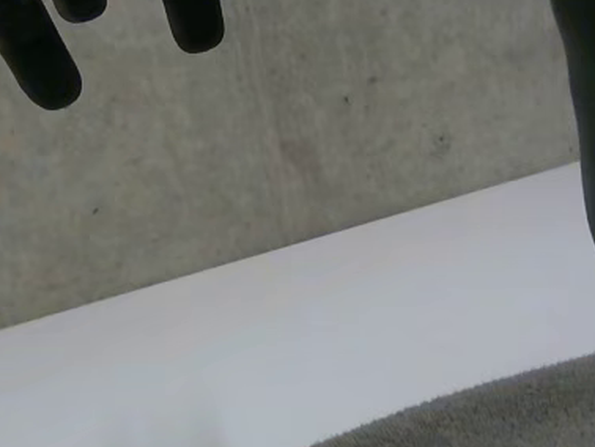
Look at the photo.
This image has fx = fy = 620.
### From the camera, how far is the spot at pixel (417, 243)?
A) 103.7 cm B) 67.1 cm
B

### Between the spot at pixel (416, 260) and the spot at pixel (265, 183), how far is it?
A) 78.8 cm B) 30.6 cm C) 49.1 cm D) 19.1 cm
D

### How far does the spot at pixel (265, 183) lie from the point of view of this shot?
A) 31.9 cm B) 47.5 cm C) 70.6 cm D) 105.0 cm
C

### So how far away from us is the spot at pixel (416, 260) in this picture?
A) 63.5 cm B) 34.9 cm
A

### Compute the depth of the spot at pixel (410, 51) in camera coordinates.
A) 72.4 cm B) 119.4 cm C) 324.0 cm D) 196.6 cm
A

